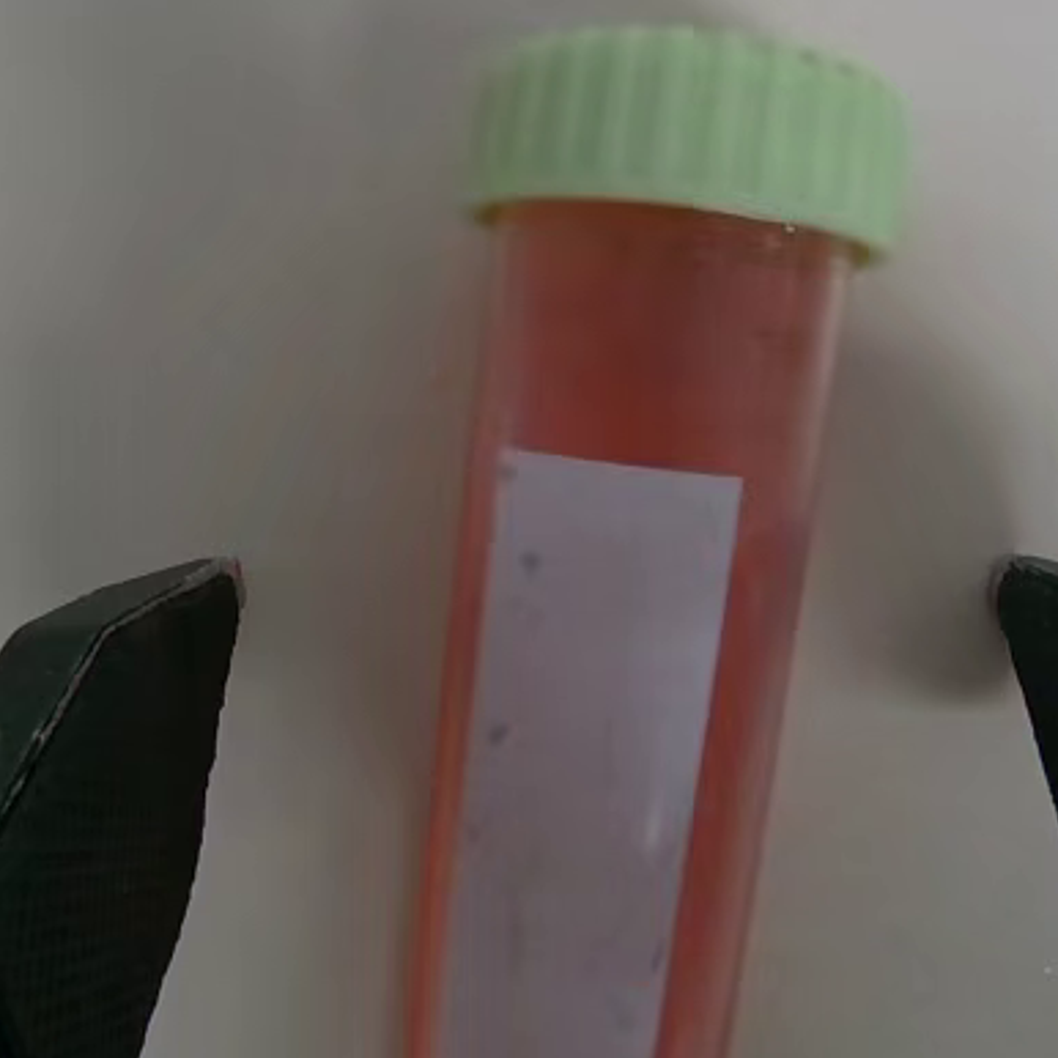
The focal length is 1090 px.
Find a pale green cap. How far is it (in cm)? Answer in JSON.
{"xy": [678, 116], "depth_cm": 7.7}
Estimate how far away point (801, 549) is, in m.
0.093
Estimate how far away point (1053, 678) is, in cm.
8.7
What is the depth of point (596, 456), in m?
0.083
